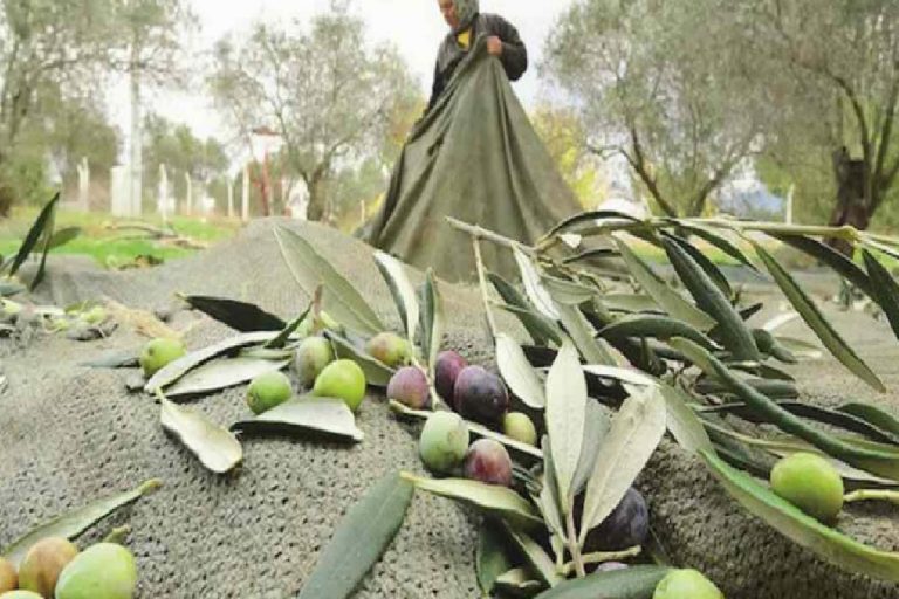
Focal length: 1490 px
Input: The olive leaf @ (565, 417) is how far from the camera? Roughly is fine.
Output: Approx. 45 centimeters.
Input: Check whether the distance from the camera to the small green fruit @ (809, 484) exceeds 20 centimeters. True or false?
Output: True.
Input: depth of the purple olive @ (480, 396)
Roughly is fine.
Output: Approx. 46 centimeters.
Input: Depth to pixel (170, 508), please. Roughly is fine.
Output: Approx. 46 centimeters.
Input: Please report the distance between the lens and pixel (547, 288). Roughly is fine.
Output: Approx. 49 centimeters.
Input: How far does pixel (702, 295) lie from the point of view of this shot? Roughly is fine.
Output: Approx. 48 centimeters.
Input: From the camera's point of view, is pixel (667, 460) more than 80 centimeters away? True or false?
Output: False.
